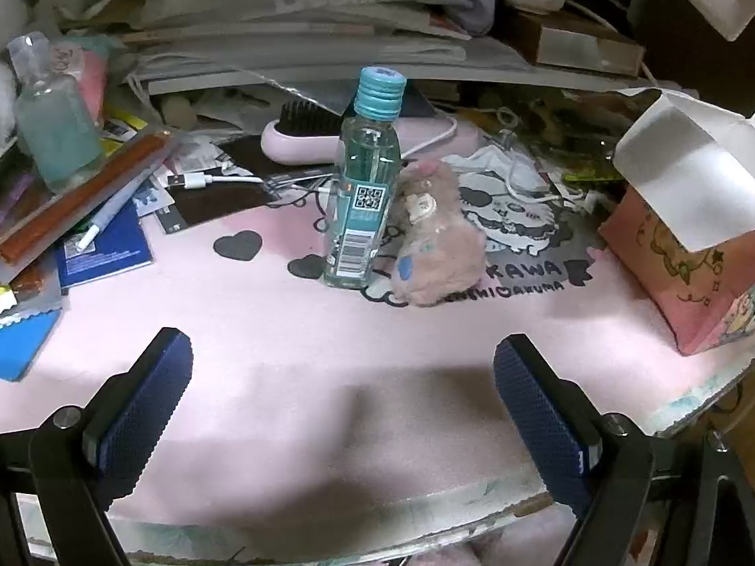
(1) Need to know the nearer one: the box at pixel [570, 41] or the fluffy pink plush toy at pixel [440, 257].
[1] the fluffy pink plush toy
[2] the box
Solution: [1]
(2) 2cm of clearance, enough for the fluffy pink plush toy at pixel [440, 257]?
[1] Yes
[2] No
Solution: [2]
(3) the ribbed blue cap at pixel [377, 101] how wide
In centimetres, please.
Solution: 2.0cm
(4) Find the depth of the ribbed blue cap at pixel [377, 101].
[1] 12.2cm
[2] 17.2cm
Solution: [2]
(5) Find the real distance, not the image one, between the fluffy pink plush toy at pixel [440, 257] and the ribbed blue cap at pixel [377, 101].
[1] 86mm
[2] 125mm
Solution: [1]
